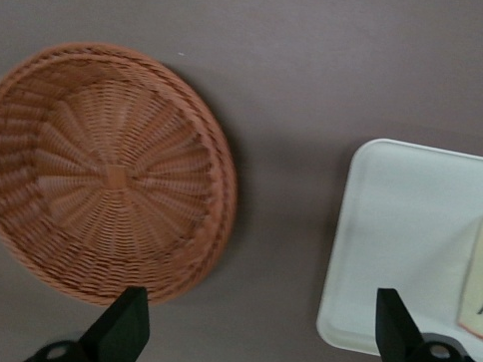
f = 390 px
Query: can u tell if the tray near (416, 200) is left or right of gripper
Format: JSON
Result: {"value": "right"}
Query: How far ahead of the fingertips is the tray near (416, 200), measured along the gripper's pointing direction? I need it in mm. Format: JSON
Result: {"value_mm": 273}
